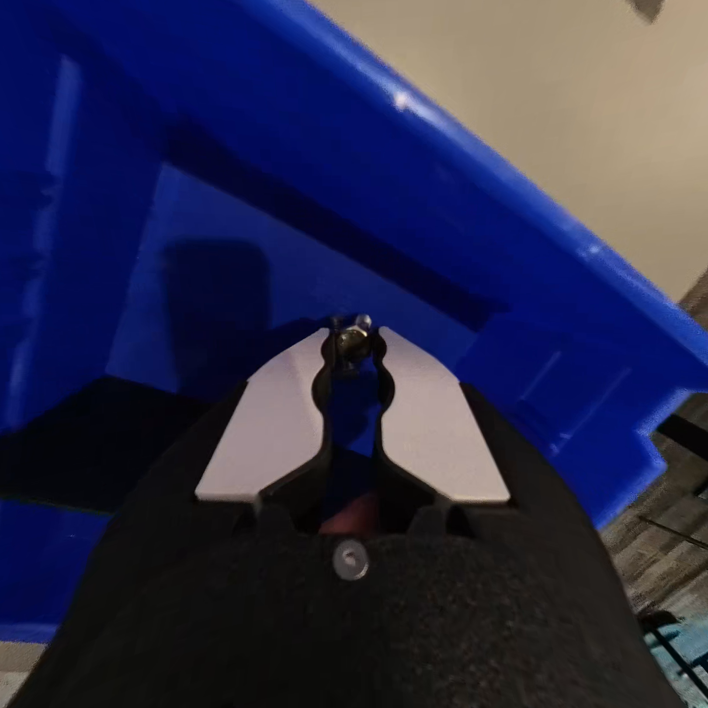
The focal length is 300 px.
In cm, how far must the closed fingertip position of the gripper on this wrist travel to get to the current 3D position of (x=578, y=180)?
14.7

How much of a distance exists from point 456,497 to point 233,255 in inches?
5.55

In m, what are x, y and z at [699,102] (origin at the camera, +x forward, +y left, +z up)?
(0.152, -0.177, 0.129)

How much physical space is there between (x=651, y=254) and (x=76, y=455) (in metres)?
0.316

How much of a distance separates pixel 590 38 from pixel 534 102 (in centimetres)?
3.2

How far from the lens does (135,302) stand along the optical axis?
14.8 cm

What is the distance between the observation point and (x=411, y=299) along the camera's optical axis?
0.557ft

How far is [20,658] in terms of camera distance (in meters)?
0.247

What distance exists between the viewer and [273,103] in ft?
0.231

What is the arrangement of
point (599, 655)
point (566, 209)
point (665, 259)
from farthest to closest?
point (665, 259)
point (566, 209)
point (599, 655)

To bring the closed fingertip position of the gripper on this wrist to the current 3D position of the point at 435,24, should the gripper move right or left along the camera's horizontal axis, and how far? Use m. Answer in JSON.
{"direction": "right", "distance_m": 0.035}

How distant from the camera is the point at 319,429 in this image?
78 mm

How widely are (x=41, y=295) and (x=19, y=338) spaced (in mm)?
16

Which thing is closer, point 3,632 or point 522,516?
point 522,516

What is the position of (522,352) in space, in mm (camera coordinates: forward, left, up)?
(156, -88, 1)

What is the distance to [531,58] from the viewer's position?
13.4 cm

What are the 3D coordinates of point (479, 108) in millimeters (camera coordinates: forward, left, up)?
(139, -59, 115)

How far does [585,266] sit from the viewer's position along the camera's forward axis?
6.9 centimetres

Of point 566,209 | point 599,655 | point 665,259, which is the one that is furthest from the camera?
point 665,259

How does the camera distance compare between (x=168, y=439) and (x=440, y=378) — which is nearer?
(x=440, y=378)

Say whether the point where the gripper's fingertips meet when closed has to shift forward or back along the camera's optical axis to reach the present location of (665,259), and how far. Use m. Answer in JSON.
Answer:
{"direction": "forward", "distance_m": 0.043}

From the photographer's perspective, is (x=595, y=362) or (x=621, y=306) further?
(x=595, y=362)

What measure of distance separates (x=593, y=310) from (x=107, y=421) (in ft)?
0.648

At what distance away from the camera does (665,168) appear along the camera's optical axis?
0.163 m

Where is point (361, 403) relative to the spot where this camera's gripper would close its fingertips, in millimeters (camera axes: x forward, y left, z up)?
(49, -6, -42)

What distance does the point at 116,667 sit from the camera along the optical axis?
0.127ft

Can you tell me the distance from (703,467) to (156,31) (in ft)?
8.055
